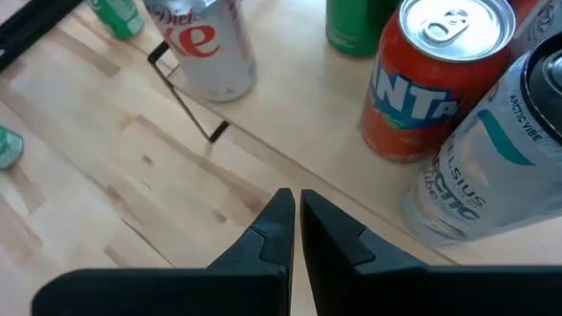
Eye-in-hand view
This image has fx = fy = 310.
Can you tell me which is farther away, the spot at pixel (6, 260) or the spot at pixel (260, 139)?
The spot at pixel (6, 260)
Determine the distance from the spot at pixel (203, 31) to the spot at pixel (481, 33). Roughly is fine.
~163 mm
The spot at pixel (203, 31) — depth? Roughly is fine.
~209 mm
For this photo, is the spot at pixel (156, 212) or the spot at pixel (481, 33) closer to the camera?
The spot at pixel (481, 33)
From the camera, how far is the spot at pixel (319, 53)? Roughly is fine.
~306 mm
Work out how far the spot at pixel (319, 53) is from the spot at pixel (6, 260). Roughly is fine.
~490 mm
